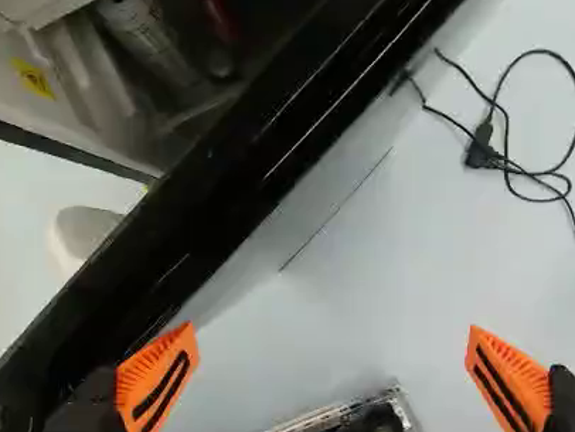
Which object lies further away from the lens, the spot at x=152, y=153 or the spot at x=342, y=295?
The spot at x=342, y=295 is more distant.
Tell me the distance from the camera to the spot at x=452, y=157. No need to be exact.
Roughly 919 mm.
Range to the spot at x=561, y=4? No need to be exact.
Its depth is about 918 mm.
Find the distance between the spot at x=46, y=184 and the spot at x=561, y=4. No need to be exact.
Around 1483 mm.
